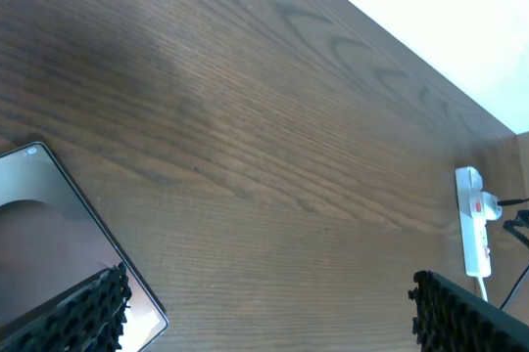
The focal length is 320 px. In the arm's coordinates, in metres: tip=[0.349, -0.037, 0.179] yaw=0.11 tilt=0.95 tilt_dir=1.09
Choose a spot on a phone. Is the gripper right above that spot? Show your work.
Phone: pixel (39, 242)
Where the gripper would land: (121, 275)
Error right in the image ≈ -0.054 m
Error up in the image ≈ 0.020 m
Image right, in the arm's axes = (cos(yaw), sin(yaw)) = (cos(0.11), sin(0.11)) = (0.994, 0.110)
Image up, in the arm's axes = (-sin(yaw), cos(yaw)) = (-0.110, 0.994)
Move = error right × image right + error up × image up = -0.054 × (0.994, 0.110) + 0.020 × (-0.110, 0.994) = (-0.056, 0.014) m
New position = tip + move = (0.349, -0.037) + (-0.056, 0.014) = (0.293, -0.023) m
Length of the move = √((-0.056)² + 0.014²) = 0.058 m
Lined up (within 0.02 m)? 0.058 ≥ 0.02, so no
